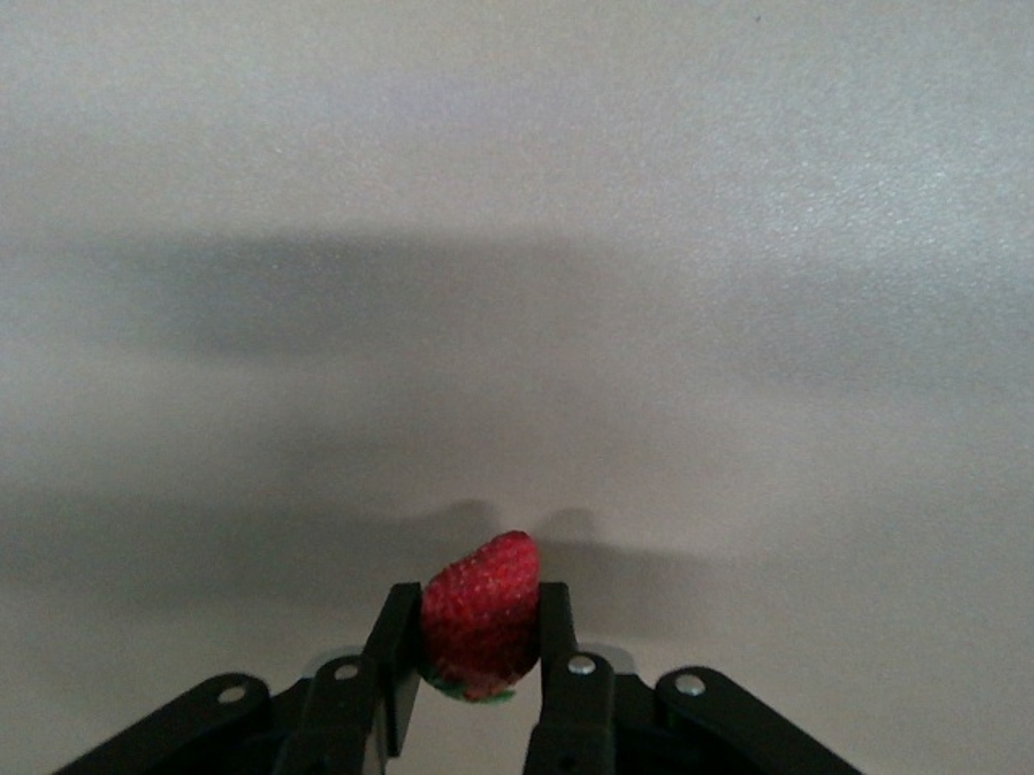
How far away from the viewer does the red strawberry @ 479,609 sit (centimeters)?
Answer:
14.1
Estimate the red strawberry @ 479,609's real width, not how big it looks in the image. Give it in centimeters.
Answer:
2.6
